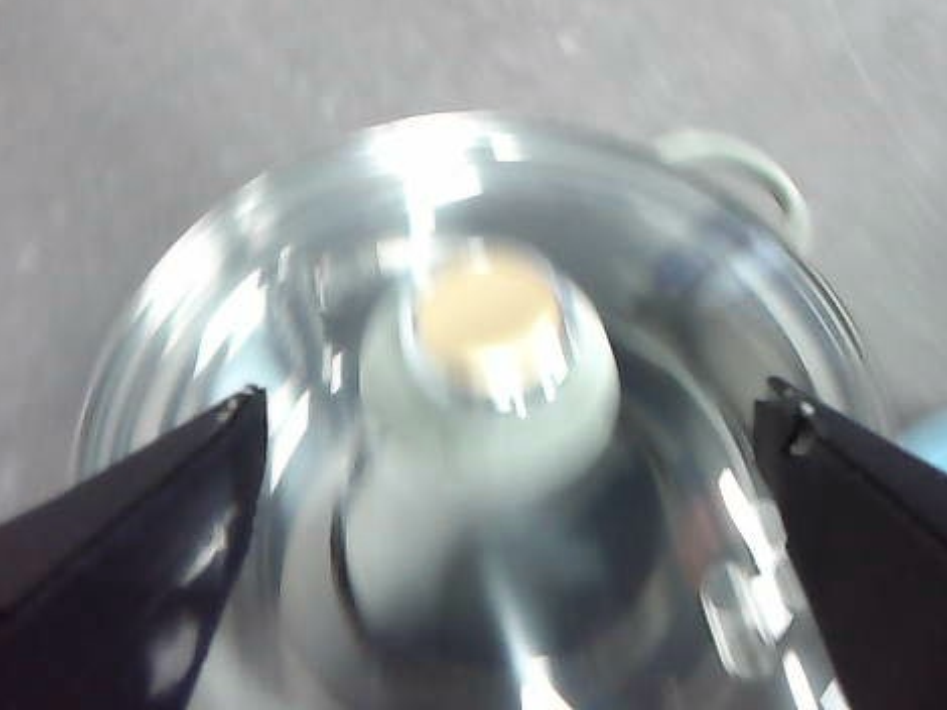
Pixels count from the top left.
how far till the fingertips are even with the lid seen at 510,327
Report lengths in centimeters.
9.5 cm

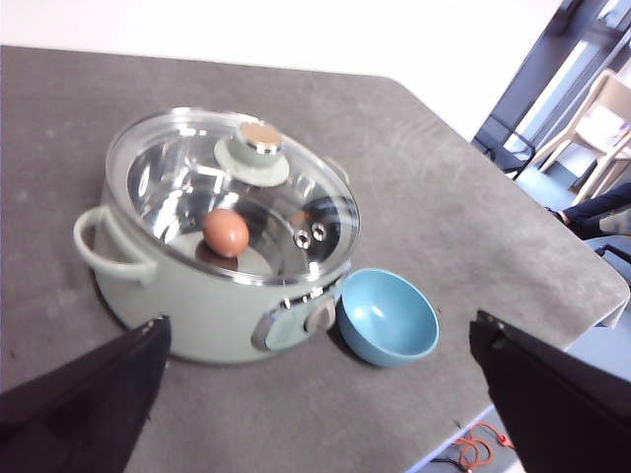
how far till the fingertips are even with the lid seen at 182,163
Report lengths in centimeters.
33.4 cm

